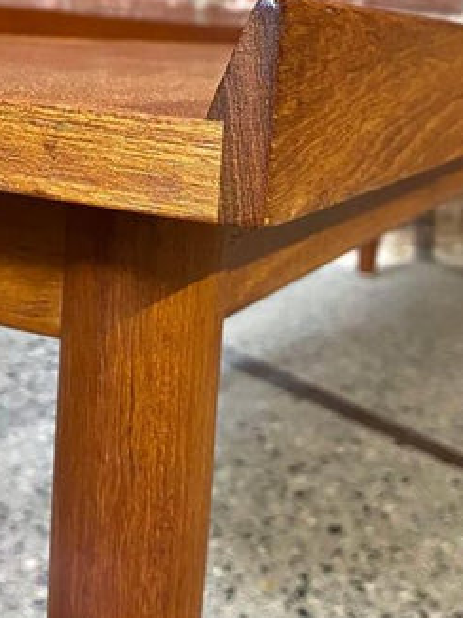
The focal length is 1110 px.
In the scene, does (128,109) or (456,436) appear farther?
(456,436)

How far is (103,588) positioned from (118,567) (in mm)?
14

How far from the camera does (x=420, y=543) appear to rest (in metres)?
1.22

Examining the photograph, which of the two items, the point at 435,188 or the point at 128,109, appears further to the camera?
the point at 435,188

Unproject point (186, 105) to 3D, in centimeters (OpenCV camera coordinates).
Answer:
(-2, -8, 45)

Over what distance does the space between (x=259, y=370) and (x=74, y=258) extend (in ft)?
4.08

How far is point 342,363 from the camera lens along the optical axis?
177 cm

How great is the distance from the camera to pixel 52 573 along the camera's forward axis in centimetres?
53

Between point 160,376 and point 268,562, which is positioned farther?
point 268,562

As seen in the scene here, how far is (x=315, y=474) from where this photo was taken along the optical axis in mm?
1354

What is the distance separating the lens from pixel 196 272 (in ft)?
1.52

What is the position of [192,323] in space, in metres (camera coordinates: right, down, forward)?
(-0.02, 0.01, 0.47)

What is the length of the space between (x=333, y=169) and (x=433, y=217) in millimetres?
2101

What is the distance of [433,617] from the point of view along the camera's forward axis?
108cm

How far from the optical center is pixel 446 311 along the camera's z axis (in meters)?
2.11

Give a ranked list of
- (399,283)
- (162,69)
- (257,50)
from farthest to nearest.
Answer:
(399,283) > (162,69) > (257,50)

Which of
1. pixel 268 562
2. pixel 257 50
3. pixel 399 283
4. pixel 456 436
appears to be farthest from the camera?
pixel 399 283

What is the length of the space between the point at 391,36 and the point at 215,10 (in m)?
1.67

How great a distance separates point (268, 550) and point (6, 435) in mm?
398

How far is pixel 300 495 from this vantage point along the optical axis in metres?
1.29

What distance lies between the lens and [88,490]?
495 millimetres

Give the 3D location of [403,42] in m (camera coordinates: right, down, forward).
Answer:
(0.08, -0.12, 0.51)

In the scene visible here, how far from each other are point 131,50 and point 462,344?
1.02 meters
